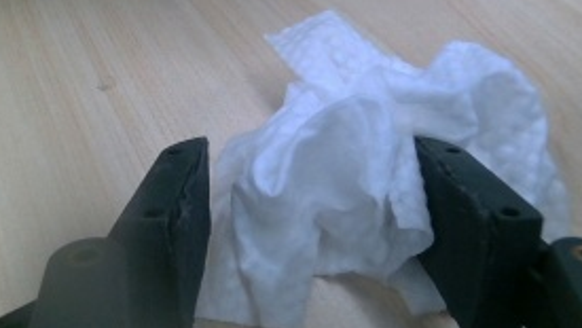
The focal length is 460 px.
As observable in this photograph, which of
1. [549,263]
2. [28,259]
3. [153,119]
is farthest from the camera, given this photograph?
[153,119]

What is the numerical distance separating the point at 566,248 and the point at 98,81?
129 mm

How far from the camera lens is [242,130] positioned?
0.425 feet

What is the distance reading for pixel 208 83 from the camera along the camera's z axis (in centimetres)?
13.9

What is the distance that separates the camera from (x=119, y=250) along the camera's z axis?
0.206 feet

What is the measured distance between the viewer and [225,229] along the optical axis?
9.4cm

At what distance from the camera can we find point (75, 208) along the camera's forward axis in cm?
11.8

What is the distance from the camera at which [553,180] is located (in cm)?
10.3

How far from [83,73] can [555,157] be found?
0.442 ft

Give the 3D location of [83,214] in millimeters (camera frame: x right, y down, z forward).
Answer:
(-54, 13, 117)

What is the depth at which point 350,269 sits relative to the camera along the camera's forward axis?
0.091 m

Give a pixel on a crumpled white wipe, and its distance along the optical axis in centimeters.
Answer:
(371,115), 9.1 centimeters

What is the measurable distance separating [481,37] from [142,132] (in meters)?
0.108

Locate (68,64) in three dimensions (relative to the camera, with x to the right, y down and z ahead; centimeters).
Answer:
(-7.2, -3.2, 14.4)

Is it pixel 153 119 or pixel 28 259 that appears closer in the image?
pixel 28 259

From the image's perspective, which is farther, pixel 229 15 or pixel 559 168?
pixel 229 15

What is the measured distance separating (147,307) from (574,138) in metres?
0.116

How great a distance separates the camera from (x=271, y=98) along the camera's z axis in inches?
5.31
